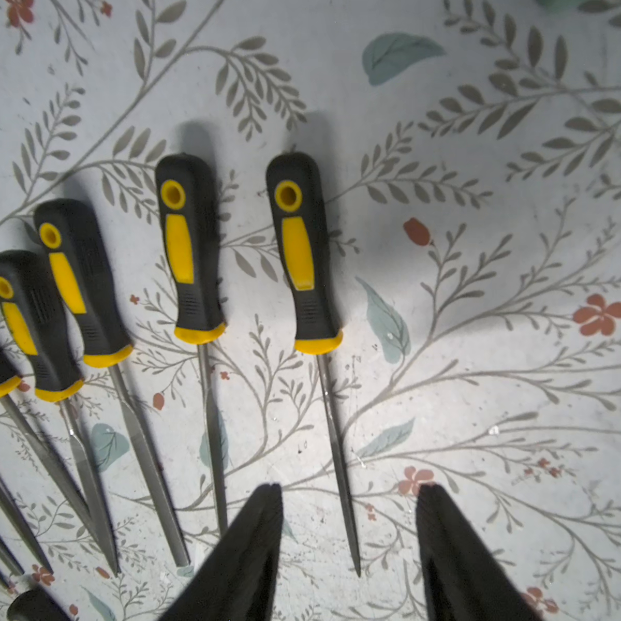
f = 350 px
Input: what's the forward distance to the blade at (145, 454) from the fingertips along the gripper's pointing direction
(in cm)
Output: 5.5 centimeters.
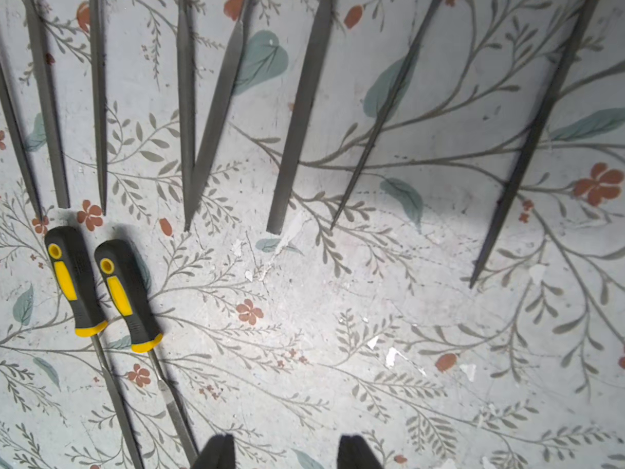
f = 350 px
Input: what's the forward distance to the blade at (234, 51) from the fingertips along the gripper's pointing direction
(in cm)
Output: 11.8 centimeters.
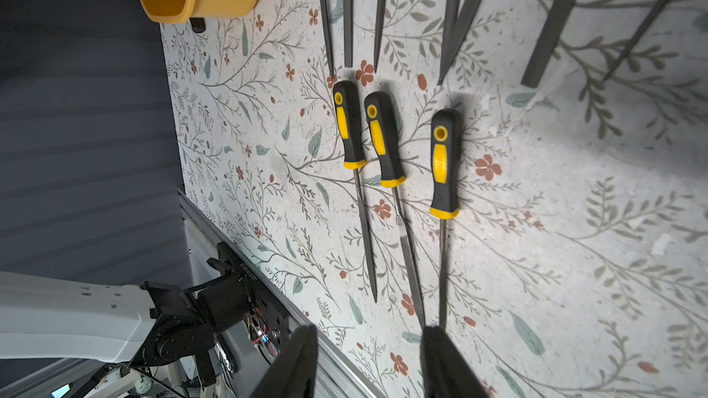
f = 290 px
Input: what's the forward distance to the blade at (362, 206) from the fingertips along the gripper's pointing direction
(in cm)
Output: 13.7 centimeters.
